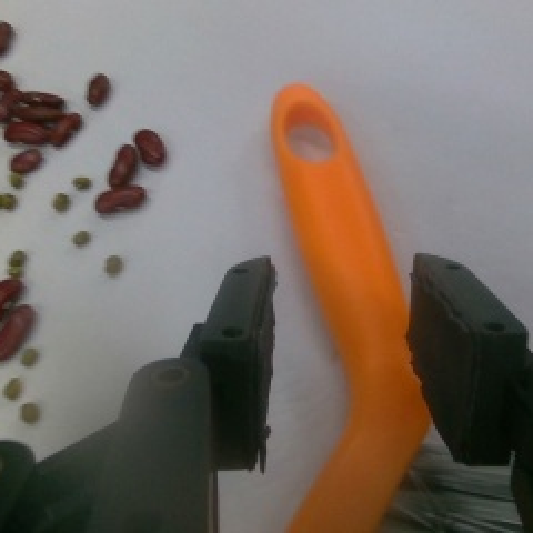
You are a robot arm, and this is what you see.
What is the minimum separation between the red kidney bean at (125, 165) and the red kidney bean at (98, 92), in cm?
2.6
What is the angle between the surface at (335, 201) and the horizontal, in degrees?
11
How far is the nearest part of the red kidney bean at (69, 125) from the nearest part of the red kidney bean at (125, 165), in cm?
2.2
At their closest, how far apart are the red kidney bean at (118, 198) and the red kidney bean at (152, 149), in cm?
1.0
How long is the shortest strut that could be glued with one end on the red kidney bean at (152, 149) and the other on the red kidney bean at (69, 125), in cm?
2.3
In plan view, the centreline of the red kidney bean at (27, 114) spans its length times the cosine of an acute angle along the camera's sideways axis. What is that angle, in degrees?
5
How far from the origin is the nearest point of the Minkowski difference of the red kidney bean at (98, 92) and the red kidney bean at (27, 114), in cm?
1.0
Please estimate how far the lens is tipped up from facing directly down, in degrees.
26
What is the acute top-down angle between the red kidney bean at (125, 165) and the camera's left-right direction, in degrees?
76
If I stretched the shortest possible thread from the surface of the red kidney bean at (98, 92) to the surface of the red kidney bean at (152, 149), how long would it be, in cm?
2.4
